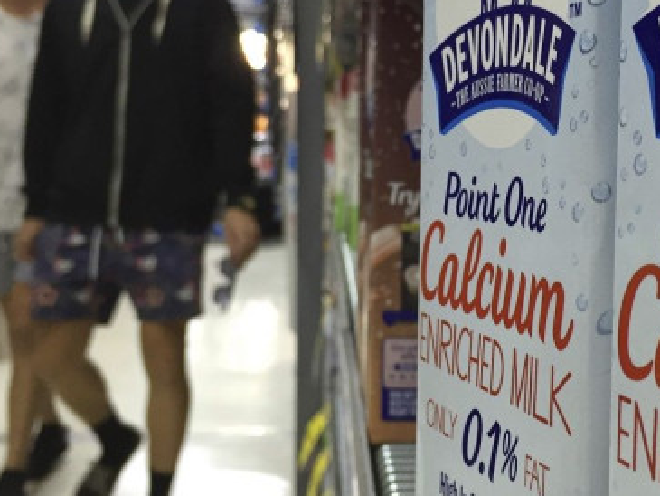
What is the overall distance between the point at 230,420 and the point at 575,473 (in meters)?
3.29

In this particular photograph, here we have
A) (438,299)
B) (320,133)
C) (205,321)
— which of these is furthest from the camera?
(205,321)

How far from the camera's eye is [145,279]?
2.27 metres

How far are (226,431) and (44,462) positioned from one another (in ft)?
2.03

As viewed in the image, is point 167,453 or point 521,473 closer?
point 521,473

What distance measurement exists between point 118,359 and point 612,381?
4250 millimetres

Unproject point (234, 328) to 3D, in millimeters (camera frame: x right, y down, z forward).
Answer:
(-480, 406, 5130)

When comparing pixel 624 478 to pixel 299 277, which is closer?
pixel 624 478

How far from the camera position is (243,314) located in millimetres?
5516

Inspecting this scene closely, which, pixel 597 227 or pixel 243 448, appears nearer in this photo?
pixel 597 227

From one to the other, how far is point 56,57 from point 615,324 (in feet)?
7.43

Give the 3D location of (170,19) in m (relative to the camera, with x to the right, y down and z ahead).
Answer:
(-0.36, -0.53, 2.25)

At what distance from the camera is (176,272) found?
2.27 meters

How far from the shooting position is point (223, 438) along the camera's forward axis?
3.39 meters

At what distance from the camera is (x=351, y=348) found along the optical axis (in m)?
1.16

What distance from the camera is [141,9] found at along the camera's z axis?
229 cm

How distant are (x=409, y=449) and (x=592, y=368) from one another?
1.95ft

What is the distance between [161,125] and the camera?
223 centimetres

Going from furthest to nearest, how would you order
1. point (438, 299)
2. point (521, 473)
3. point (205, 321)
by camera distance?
point (205, 321) → point (438, 299) → point (521, 473)

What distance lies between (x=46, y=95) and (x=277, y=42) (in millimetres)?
1656

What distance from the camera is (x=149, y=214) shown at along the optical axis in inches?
88.5

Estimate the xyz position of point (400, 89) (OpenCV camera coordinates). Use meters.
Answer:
(0.06, -0.14, 0.85)

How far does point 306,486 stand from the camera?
195 centimetres
